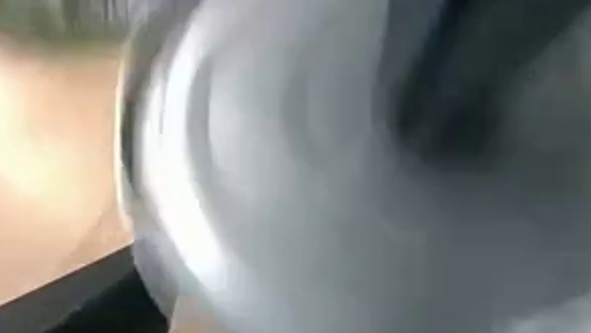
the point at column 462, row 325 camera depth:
3.2 inches
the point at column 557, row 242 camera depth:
3.3 inches
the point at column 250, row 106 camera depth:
3.8 inches
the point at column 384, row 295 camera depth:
3.3 inches
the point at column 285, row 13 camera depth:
4.0 inches
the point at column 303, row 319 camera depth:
3.3 inches
